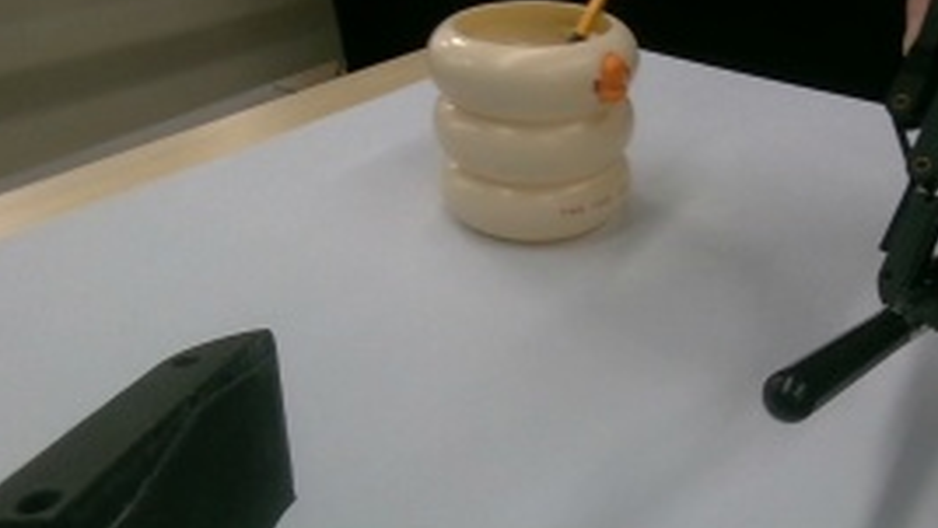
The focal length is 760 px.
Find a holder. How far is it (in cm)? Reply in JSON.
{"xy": [530, 127], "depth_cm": 35.2}
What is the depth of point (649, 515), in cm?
25.1
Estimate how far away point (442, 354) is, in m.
0.317
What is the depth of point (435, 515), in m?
0.250
